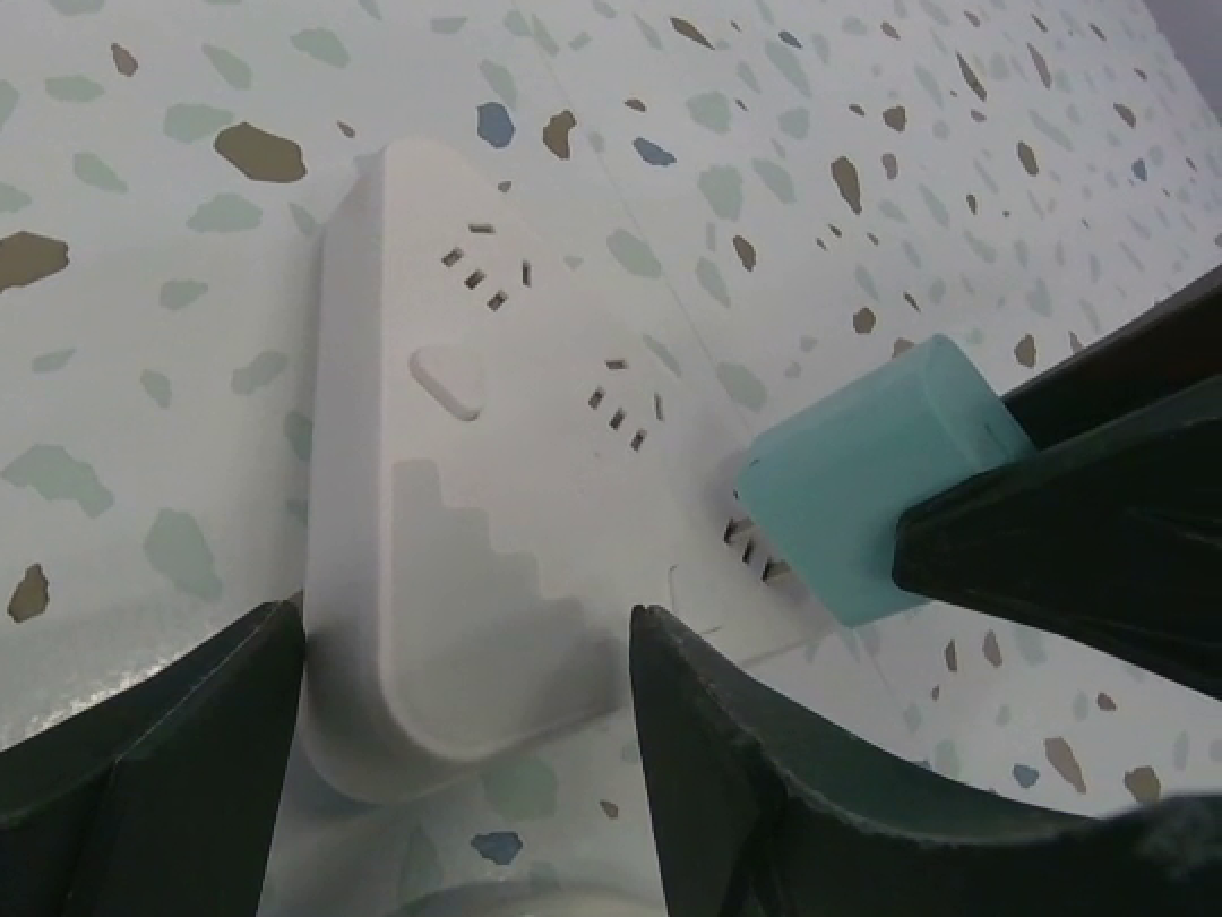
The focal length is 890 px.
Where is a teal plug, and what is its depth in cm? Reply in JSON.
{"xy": [831, 476], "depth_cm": 15.7}
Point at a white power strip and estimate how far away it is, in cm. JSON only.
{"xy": [514, 492], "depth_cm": 16.1}
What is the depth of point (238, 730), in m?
0.111
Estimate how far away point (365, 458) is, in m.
0.148
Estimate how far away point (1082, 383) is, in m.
0.157
